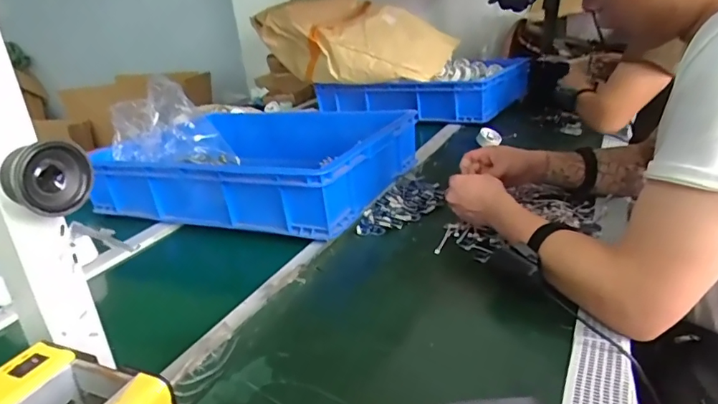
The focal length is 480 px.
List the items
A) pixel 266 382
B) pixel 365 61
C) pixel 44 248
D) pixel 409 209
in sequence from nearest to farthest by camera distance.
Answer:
pixel 44 248 → pixel 266 382 → pixel 409 209 → pixel 365 61

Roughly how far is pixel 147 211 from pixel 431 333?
0.644 meters

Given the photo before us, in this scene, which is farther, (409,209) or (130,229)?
(130,229)

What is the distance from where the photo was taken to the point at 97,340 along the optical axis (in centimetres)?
41.2

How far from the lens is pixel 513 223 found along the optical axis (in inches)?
26.09

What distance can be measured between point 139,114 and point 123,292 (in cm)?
39.1

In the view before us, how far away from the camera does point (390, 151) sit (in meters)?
0.931

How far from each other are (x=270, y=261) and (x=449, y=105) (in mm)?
759

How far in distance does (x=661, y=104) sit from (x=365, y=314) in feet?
3.228

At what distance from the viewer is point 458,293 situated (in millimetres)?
617

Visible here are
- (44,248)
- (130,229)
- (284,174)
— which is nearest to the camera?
(44,248)

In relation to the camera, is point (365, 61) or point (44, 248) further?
point (365, 61)

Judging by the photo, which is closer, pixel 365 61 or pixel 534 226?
pixel 534 226

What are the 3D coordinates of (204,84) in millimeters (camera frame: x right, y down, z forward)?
(-763, -579, 2383)

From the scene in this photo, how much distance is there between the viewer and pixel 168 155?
1.053 meters

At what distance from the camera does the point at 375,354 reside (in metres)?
0.528

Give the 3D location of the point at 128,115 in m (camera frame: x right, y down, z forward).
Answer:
(-0.503, -0.189, 1.053)

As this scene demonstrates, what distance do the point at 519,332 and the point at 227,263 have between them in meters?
0.550

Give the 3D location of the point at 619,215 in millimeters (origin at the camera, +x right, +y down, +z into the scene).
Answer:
(428, 22, 793)

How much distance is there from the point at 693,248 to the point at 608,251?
0.077 m

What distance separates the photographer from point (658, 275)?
18.96 inches

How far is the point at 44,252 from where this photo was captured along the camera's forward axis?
364 millimetres

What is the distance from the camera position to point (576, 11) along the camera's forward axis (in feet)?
5.539
